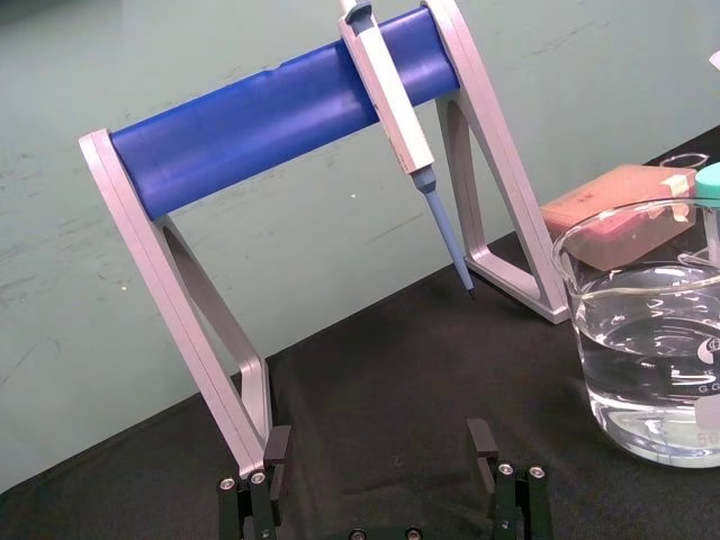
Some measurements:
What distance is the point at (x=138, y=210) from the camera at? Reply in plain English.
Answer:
The camera is 328mm from the point at (x=138, y=210).
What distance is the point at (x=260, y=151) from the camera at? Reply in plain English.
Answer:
The camera is 347mm from the point at (x=260, y=151).
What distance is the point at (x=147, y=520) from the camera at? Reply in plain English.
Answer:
The camera is 350mm from the point at (x=147, y=520).
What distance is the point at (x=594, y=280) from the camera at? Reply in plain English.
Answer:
The camera is 239mm from the point at (x=594, y=280).
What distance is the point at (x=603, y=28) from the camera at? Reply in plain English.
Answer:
The camera is 886mm from the point at (x=603, y=28).
